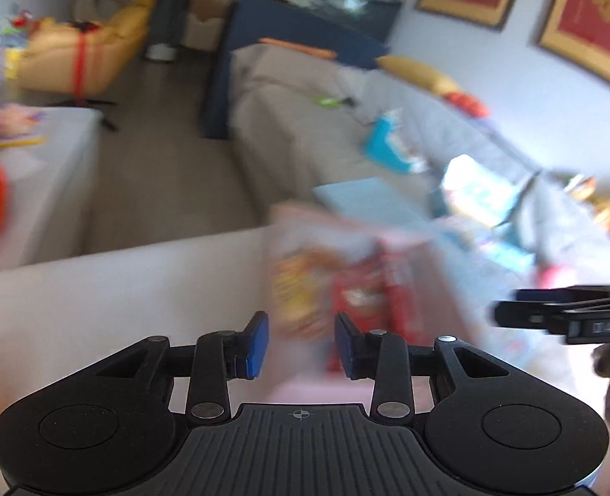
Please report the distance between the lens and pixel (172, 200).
~121.6 cm.
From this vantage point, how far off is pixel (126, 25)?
~111.2 cm.
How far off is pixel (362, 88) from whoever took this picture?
~157.0 cm.
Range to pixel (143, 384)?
~6.5 cm.
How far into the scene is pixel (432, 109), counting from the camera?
~121.9 cm.
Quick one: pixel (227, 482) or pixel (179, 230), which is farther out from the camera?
Pixel (179, 230).
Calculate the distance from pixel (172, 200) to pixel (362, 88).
~116.0 cm.
